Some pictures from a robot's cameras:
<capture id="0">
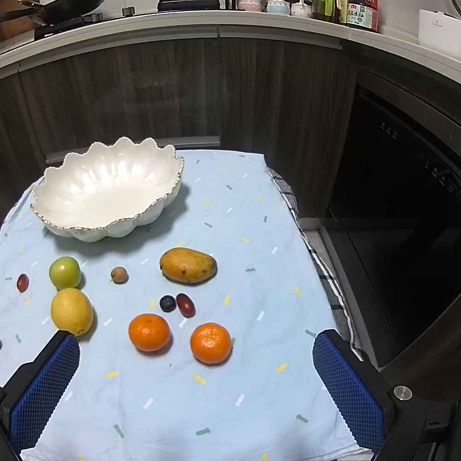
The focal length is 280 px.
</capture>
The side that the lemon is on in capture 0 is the left.
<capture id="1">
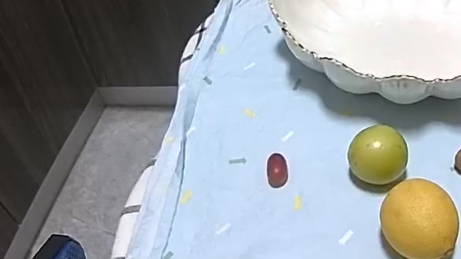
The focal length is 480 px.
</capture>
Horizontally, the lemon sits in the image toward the right.
